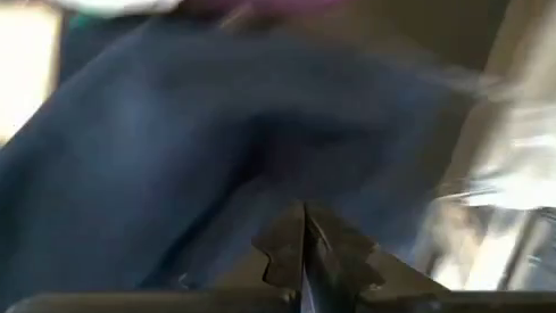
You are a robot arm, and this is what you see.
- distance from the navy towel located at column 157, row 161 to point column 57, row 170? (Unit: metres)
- 0.051 m
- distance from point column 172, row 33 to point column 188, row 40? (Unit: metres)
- 0.009 m
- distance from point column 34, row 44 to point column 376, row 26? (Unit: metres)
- 0.214 m
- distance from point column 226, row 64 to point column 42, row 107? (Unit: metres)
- 0.103 m
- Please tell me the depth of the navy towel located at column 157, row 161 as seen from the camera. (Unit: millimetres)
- 207 mm
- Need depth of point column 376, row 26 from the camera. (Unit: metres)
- 0.261 m
